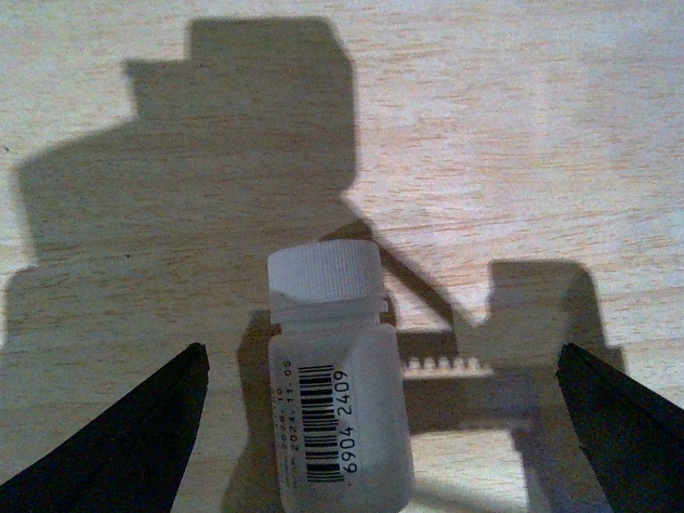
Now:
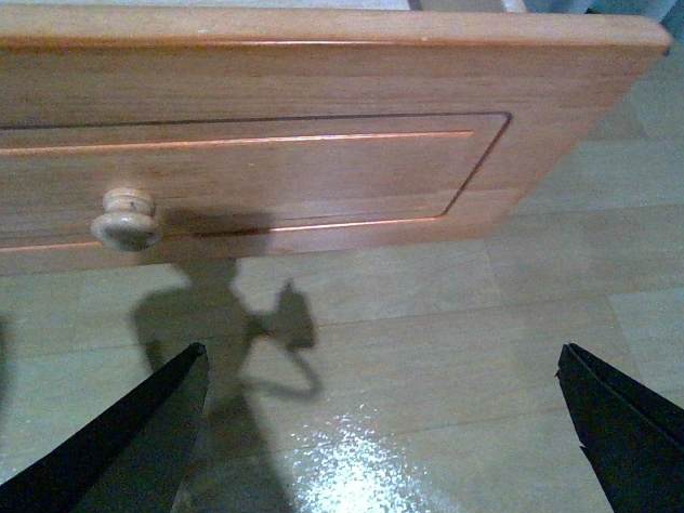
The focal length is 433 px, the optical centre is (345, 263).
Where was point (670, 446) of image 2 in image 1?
on the gripper
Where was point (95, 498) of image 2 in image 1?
on the gripper
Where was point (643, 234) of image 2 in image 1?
out of view
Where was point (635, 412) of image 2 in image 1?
on the gripper
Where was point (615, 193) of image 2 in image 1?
out of view
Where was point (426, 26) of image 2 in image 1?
out of view
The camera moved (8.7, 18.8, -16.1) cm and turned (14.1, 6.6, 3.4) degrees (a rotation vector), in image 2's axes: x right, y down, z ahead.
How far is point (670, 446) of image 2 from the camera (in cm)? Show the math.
Match in image 1: it moves with the camera, so can't triangulate
Depth ≈ 7.0 cm
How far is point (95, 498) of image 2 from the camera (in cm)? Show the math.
Match in image 1: it moves with the camera, so can't triangulate
Depth ≈ 6.3 cm
